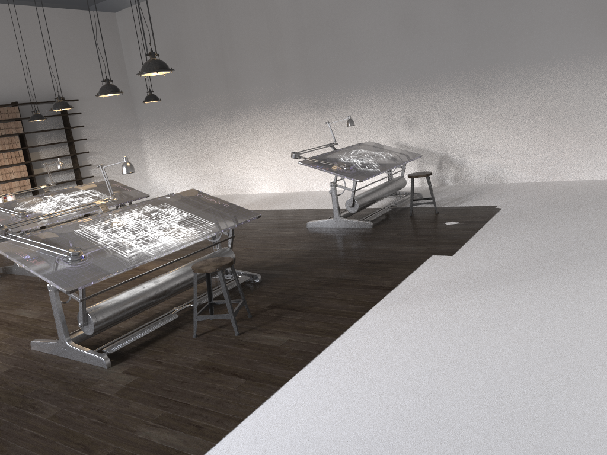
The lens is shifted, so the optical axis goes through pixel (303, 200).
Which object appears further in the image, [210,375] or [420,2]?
[420,2]

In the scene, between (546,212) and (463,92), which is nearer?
(546,212)

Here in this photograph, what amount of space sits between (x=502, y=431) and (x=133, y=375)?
231 centimetres

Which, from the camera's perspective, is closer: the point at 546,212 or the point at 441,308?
the point at 441,308

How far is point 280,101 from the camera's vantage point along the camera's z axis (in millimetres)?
10047

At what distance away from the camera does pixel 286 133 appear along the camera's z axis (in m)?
10.1

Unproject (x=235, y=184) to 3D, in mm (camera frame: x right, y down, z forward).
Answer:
(-1455, -330, 11159)

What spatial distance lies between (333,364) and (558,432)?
131 cm

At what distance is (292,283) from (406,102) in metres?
4.85

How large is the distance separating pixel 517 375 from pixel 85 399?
2547 millimetres

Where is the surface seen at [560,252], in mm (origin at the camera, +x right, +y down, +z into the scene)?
(2270, 460, 4638)

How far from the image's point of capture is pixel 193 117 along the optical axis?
37.4 ft

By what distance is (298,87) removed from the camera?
976cm

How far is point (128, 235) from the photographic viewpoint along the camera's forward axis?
14.0 feet

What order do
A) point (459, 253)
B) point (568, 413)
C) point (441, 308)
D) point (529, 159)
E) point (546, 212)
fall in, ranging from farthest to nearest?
point (529, 159) > point (546, 212) > point (459, 253) > point (441, 308) > point (568, 413)

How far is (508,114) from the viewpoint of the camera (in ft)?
25.7

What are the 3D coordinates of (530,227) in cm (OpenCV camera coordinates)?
(240, 29, 554)

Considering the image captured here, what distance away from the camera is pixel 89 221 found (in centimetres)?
443

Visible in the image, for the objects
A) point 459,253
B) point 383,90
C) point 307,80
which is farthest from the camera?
point 307,80

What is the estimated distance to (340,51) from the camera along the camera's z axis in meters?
9.13

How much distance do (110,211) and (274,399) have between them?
2544 mm

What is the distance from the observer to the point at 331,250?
574 centimetres

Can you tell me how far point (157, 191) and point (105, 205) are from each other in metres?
8.06
